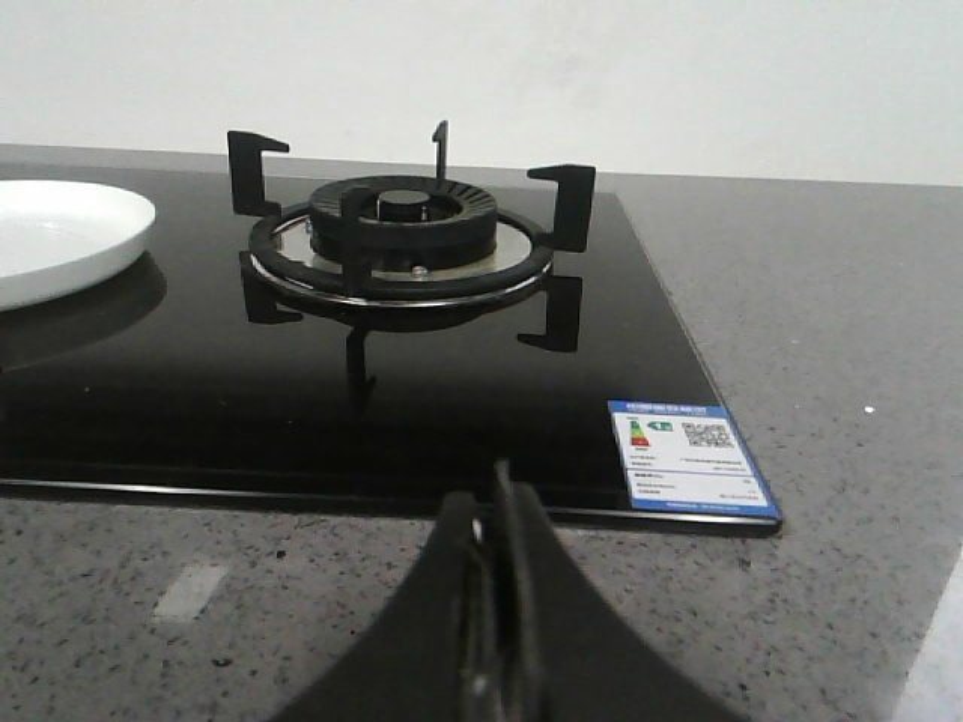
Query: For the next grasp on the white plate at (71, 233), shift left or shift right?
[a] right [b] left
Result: b
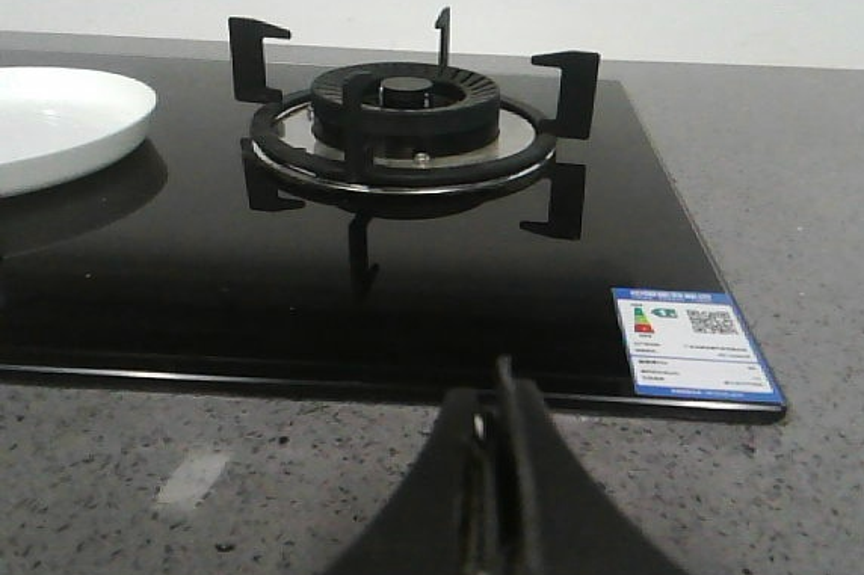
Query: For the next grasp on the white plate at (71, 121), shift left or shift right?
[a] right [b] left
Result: b
